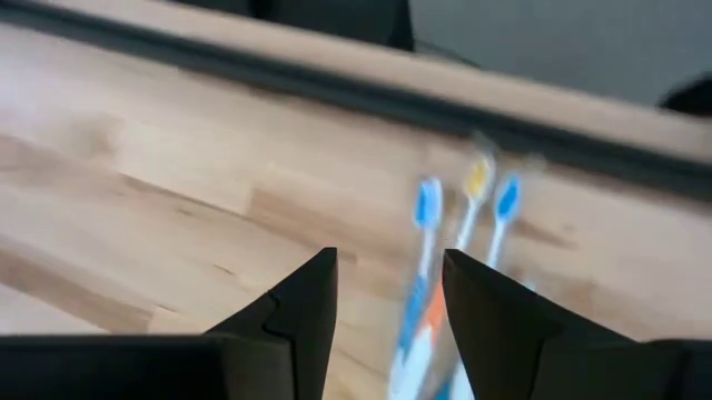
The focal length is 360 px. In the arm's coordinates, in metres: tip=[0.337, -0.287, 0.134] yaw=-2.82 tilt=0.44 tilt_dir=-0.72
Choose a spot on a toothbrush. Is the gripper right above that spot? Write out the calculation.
Toothbrush: pixel (428, 205)
Where the gripper would land: (420, 231)
Error right in the picture ≈ 0.006 m
Error up in the picture ≈ 0.018 m
Picture right, in the arm's axes = (cos(yaw), sin(yaw)) = (cos(-2.82), sin(-2.82)) = (-0.949, -0.316)
Picture up, in the arm's axes = (-sin(yaw), cos(yaw)) = (0.316, -0.949)
Move = error right × picture right + error up × picture up = 0.006 × (-0.949, -0.316) + 0.018 × (0.316, -0.949) = (0.000, -0.019) m
New position = tip + move = (0.337, -0.287) + (0.000, -0.019) = (0.337, -0.306) m
Length of the move = √(0.000² + (-0.019)²) = 0.019 m
Lined up (within 0.02 m)? 0.019 < 0.02, so yes
